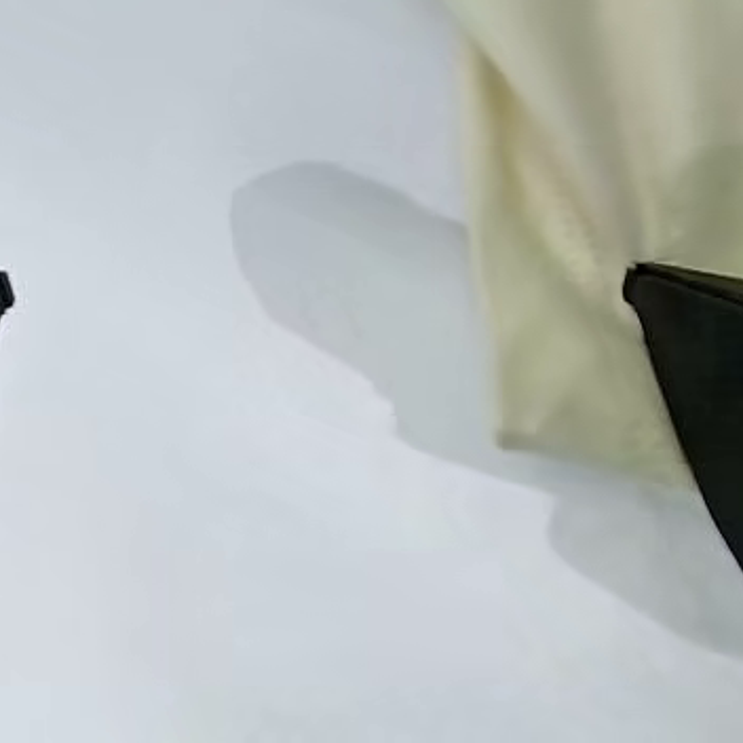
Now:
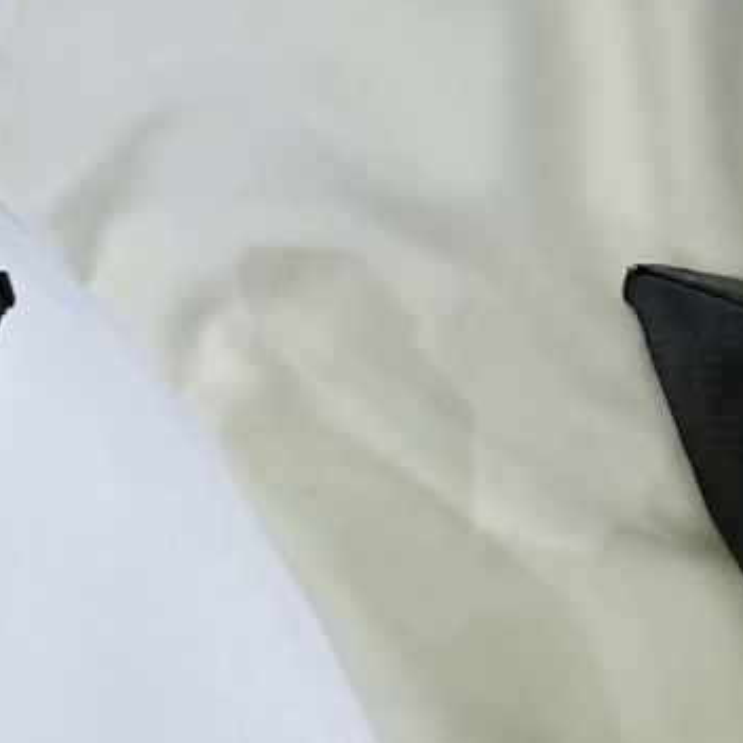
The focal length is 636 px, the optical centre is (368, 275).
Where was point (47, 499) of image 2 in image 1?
out of view
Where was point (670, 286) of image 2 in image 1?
on the gripper
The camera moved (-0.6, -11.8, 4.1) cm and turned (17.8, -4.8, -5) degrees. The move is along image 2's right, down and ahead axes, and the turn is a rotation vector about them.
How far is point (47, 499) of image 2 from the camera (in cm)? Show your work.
In image 1: out of view, so can't triangulate
Depth by eye ≈ 16.3 cm
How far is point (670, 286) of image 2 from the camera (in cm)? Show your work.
In image 1: it moves with the camera, so can't triangulate
Depth by eye ≈ 8.2 cm
